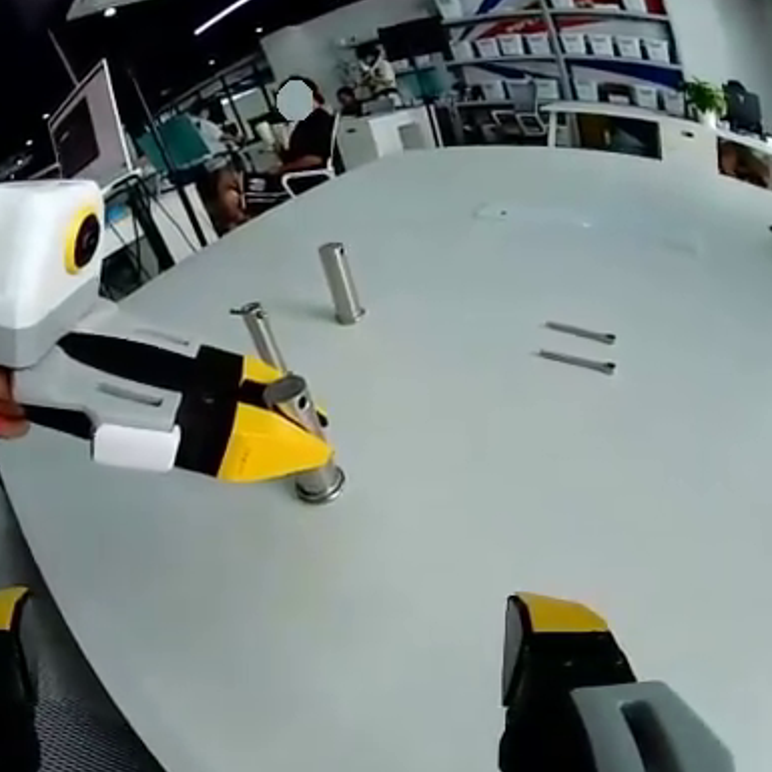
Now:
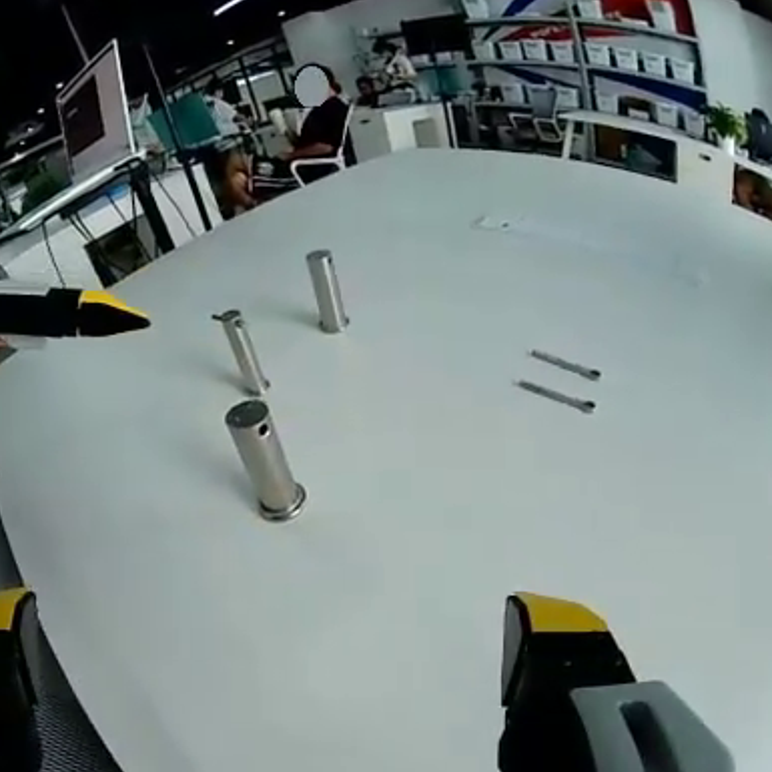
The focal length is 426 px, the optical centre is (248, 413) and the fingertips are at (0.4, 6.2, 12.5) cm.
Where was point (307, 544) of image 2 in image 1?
[342, 528]
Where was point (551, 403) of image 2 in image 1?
[572, 369]
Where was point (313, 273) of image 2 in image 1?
[326, 265]
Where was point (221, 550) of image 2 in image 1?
[253, 539]
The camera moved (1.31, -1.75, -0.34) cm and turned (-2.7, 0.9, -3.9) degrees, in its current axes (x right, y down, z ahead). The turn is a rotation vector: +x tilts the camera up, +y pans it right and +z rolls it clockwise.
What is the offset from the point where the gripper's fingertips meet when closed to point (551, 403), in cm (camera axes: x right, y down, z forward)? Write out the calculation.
In image 1: (572, 369)
Lens distortion: too large to triangulate
Estimated depth ≈ 20.9 cm
Right of the camera ≈ 18.2 cm
Down from the camera ≈ -0.6 cm
Offset = (right, down, depth) − fingertips = (18.2, -0.6, 20.9) − (0.4, 6.2, 12.5) = (17.8, -6.8, 8.4) cm
If I closed now, would that point be between the fingertips? no
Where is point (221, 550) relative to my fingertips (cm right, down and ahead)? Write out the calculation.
In image 1: (253, 539)
Lens distortion: small
Without the rotation = (253, 539) rotated by (2.7, -0.9, 3.9) degrees = (238, 517)
Disparity in y = 517 − 550 = -33 px
Pixels from centre = 517 − 413 = 104 px
Depth = (focal length × move down − pixels from centre × move ahead) ÷ disparity = (426 × (-1.75) − 104 × (-0.34)) ÷ (-33) = (-745.5 − (-35.36)) ÷ (-33) = -710.14 ÷ (-33) = 21.5 cm
Right of the camera ≈ -1.4 cm
Down from the camera ≈ 7.2 cm
Offset = (right, down, depth) − fingertips = (-1.4, 7.2, 21.5) − (0.4, 6.2, 12.5) = (-1.8, 1.0, 9.0) cm
If I closed now, would that point be between the fingertips? no
